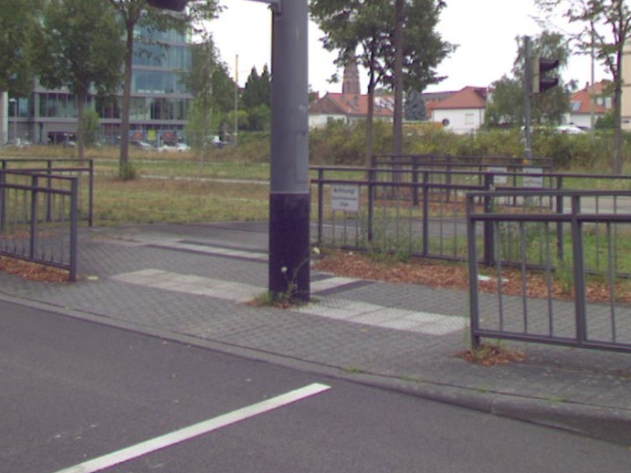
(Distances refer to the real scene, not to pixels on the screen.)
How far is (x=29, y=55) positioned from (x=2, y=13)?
51.9ft

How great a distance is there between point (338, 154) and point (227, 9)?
74.5ft

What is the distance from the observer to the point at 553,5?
3012cm

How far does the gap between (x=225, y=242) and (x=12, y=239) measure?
257 centimetres

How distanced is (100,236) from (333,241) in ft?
10.3

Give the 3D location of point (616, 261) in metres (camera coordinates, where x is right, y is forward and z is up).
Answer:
(3.00, 9.27, -0.22)

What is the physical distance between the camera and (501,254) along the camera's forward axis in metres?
9.83

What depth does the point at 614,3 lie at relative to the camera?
96.6 feet

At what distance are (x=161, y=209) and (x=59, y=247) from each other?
203 inches

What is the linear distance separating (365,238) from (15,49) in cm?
4854

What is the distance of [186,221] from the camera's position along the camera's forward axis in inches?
539

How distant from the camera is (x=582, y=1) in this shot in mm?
29392

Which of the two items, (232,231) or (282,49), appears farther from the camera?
(232,231)

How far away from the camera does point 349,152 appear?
160 feet

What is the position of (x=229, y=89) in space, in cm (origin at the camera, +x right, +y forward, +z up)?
(-412, 4289, 679)

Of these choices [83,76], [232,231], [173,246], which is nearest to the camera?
[173,246]

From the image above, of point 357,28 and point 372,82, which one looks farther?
point 372,82

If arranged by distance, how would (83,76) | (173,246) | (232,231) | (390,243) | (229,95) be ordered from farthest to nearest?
(83,76), (229,95), (232,231), (173,246), (390,243)

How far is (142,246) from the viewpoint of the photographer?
1063 cm

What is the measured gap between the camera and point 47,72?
47734 millimetres

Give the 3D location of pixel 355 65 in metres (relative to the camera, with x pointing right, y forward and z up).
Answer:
(1.63, 36.66, 6.76)

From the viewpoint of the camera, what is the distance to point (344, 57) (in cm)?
3634

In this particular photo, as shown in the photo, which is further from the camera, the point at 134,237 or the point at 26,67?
the point at 26,67
